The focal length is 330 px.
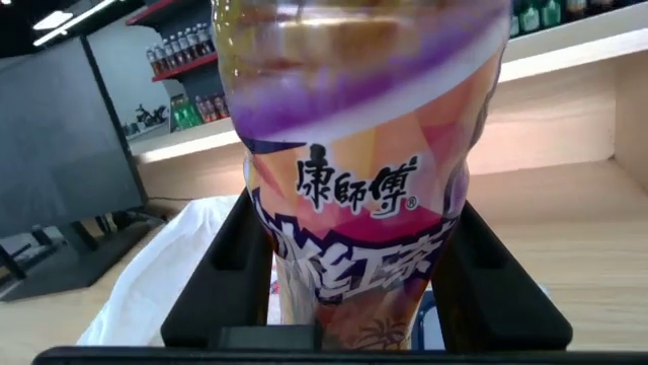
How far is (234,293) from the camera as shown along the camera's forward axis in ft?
0.243

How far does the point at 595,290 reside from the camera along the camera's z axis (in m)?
0.267

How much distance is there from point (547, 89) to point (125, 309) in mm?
544

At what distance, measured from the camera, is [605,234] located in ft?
1.025

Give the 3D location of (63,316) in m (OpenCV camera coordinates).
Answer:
(-0.407, 0.213, 0.520)

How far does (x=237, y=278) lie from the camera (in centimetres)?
7.8

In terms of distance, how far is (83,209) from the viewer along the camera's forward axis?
0.592 meters

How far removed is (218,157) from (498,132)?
1.602 feet

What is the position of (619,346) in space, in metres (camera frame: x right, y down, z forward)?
(0.208, 0.114, 0.228)

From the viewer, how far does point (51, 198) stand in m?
0.613

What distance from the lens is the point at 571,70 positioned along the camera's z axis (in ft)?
1.243

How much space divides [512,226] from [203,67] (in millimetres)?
2110

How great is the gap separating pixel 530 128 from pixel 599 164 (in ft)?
0.307

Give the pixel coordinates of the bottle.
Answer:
(359,172)

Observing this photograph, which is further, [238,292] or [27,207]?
[27,207]

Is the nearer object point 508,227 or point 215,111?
point 508,227

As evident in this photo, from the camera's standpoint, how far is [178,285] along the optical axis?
16.48 inches

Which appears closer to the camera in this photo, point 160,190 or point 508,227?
point 508,227
